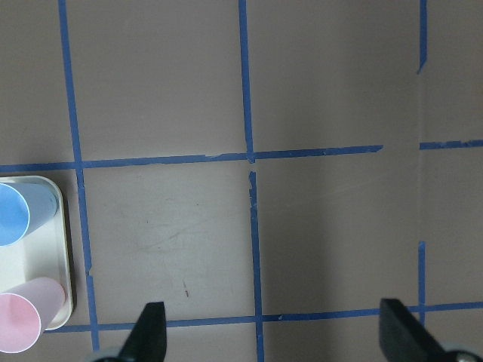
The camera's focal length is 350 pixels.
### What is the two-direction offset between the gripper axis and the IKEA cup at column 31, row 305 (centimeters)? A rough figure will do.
29cm to the left and 14cm down

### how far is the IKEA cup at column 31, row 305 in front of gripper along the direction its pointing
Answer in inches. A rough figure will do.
11in

